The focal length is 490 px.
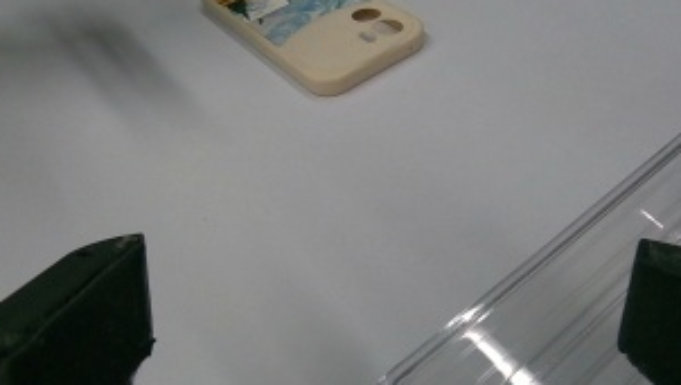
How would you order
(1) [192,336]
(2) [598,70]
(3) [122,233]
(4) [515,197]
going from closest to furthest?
(1) [192,336] < (4) [515,197] < (3) [122,233] < (2) [598,70]

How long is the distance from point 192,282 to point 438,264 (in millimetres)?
106

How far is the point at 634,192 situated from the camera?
0.208 meters

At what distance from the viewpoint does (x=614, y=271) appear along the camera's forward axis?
187mm

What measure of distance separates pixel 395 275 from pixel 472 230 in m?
0.039

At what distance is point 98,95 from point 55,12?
0.149m

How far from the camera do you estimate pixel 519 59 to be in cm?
27.8

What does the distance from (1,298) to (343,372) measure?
0.548 feet

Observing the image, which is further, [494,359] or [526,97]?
[526,97]

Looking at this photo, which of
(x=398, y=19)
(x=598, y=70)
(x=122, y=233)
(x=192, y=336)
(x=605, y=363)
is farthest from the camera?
(x=398, y=19)

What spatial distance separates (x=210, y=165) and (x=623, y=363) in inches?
8.00

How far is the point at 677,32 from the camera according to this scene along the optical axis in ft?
0.894

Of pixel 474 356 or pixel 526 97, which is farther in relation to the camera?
pixel 526 97

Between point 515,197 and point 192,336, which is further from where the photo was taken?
point 515,197

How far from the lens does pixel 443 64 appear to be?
28.5 cm

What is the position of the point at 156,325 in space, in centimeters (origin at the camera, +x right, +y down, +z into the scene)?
(-7.7, 5.6, 20.1)

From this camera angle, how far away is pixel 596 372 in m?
0.164

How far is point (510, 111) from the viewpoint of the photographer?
0.825ft

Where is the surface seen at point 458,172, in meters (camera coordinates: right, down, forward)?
(0.055, -0.009, 0.231)

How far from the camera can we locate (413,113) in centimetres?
26.1

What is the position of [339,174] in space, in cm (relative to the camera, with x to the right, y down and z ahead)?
(-0.1, -0.9, 24.1)

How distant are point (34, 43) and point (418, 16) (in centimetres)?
29.2

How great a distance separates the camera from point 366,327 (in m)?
0.187
